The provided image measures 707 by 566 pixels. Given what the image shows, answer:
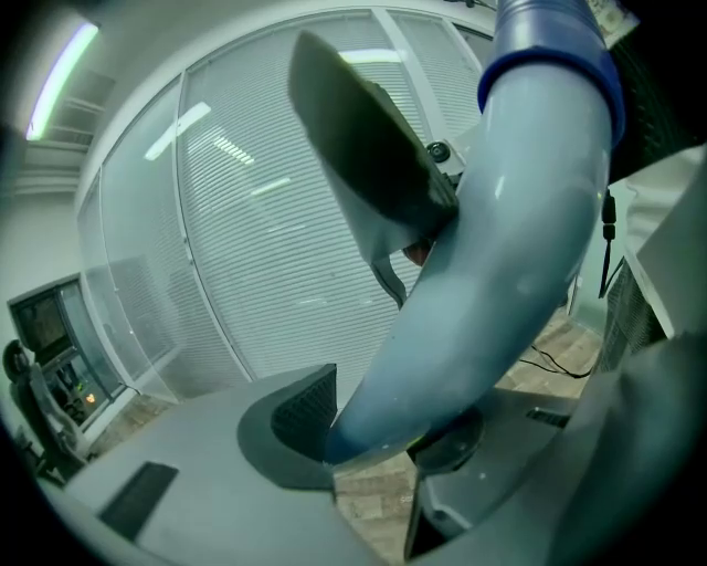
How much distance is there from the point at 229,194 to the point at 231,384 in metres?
1.184

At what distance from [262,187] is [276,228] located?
19.1 centimetres

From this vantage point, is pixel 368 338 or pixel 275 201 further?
pixel 368 338

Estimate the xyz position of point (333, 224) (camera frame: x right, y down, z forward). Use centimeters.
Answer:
(-10.2, -23.5, 65.0)

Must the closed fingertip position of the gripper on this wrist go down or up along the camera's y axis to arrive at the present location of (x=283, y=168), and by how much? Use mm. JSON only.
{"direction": "up", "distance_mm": 525}

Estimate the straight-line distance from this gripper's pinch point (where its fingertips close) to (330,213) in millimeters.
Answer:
634

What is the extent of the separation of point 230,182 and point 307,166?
1.203 ft

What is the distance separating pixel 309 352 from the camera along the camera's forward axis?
2.680 feet

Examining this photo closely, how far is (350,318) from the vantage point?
769mm

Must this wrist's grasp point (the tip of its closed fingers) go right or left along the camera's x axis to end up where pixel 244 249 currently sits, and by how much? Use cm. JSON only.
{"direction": "left", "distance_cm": 51.8}

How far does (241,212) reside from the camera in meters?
0.612

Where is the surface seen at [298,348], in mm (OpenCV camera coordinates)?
(-310, 345, 810)

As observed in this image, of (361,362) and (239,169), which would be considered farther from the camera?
(361,362)

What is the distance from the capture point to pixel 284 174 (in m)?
0.582

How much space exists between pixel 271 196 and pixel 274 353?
0.781 meters

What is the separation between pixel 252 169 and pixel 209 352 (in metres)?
1.068

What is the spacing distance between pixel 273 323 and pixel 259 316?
81mm

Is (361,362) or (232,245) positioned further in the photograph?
(361,362)

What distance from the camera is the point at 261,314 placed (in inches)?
29.42

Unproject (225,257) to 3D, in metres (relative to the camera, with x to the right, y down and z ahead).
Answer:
(-0.622, -0.121, 0.659)

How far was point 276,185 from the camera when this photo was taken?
0.592 meters

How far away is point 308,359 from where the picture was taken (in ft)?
2.729

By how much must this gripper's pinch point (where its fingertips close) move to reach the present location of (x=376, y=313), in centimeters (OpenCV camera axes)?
(7.5, 9.0, 65.7)

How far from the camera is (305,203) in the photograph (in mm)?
622

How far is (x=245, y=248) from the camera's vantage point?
0.656 m
